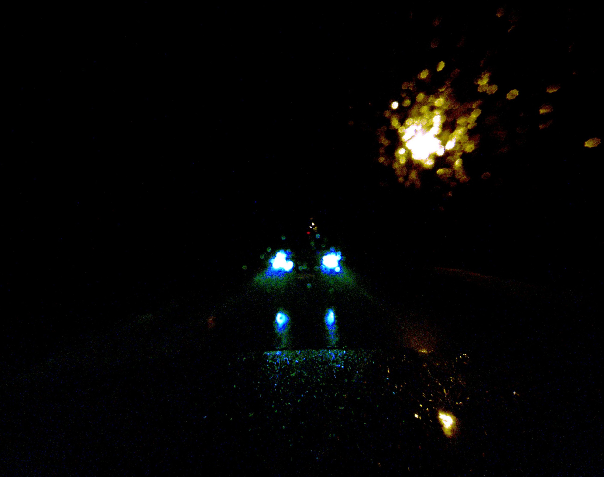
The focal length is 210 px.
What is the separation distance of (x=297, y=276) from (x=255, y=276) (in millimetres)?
3738

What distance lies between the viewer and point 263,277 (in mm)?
8968

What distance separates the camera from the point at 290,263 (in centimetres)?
590

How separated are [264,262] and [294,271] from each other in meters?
8.81

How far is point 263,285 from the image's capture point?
292 inches

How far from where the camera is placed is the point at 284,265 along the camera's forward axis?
5860 millimetres

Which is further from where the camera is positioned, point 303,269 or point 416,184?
point 416,184

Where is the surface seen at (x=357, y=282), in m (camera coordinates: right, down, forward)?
(1.96, 1.48, 7.64)

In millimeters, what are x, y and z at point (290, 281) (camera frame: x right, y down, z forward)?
(-342, 1073, 5679)

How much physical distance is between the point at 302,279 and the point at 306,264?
1.54 ft

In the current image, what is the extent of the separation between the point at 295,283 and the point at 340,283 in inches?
90.4

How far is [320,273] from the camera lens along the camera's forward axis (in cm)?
576

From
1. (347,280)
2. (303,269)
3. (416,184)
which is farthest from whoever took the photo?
(416,184)

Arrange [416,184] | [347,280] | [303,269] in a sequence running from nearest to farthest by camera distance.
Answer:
[303,269]
[347,280]
[416,184]

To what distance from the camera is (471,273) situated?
8.77 metres

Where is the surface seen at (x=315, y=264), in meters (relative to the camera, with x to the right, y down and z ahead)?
(0.34, 0.66, 5.85)

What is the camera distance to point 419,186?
14510 mm

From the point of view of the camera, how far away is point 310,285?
5.83m

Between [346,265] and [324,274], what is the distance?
6251 millimetres

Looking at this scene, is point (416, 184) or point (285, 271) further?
point (416, 184)

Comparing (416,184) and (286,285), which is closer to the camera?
(286,285)

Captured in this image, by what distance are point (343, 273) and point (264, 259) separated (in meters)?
8.67

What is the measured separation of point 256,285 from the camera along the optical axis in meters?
7.46
